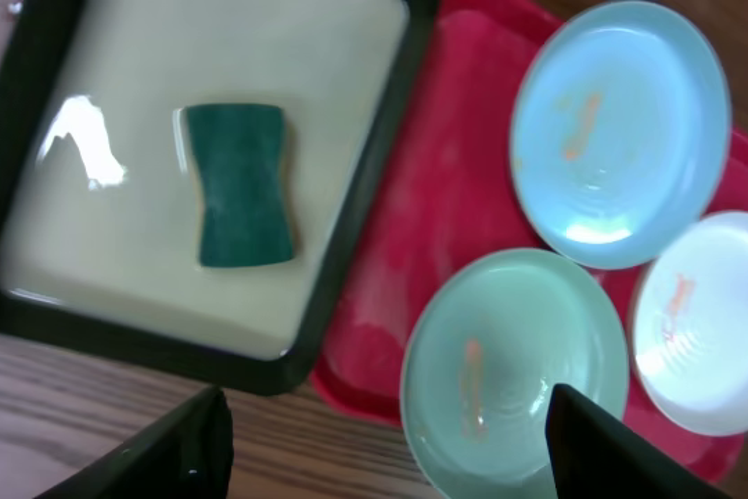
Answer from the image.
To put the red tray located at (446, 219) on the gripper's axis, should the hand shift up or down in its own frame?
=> Down.
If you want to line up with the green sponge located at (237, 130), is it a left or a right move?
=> Left.
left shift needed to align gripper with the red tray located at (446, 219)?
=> No.
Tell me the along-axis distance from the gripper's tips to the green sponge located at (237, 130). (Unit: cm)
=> 17.6 cm.
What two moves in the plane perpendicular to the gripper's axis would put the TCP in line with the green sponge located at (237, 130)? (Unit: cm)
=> 8.2 cm to the left / 2.4 cm up.
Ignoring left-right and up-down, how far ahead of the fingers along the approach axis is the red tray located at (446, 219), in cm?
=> 22.0 cm.
